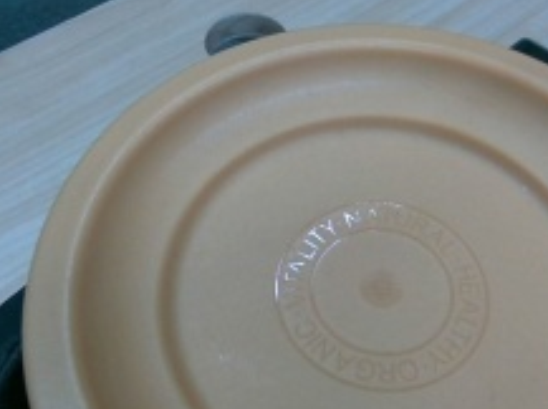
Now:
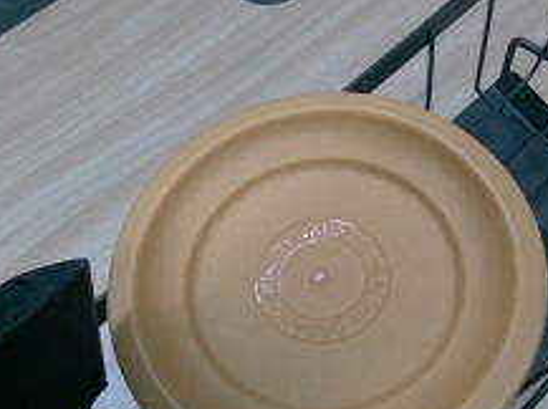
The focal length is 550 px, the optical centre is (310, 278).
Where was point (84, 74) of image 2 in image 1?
[46, 122]
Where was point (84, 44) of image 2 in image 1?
[48, 91]
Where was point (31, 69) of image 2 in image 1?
out of view
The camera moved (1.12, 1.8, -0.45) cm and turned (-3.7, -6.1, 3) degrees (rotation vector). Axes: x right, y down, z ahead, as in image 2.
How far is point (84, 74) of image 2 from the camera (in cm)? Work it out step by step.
Match in image 1: (46, 122)
Lens distortion: small
With the camera's turn undone = (46, 122) rotated by (3.7, 6.1, -3) degrees = (102, 103)
Parallax in y = 103 - 74 = 29 px
Pixels from centre = 103 - 278 = -175 px
Depth = (focal length * move down - pixels from centre * move ahead) / parallax = (550 * 1.8 - (-175) * (-0.45)) / 29 = (990 - 78.75) / 29 = 911.25 / 29 = 31.4 cm
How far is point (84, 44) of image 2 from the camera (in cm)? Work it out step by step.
Match in image 1: (48, 91)
Lens distortion: small
With the camera's turn undone = (48, 91) rotated by (3.7, 6.1, -3) degrees = (102, 72)
Parallax in y = 72 - 44 = 28 px
Pixels from centre = 72 - 278 = -206 px
Depth = (focal length * move down - pixels from centre * move ahead) / parallax = (550 * 1.8 - (-206) * (-0.45)) / 28 = (990 - 92.7) / 28 = 897.3 / 28 = 32.0 cm
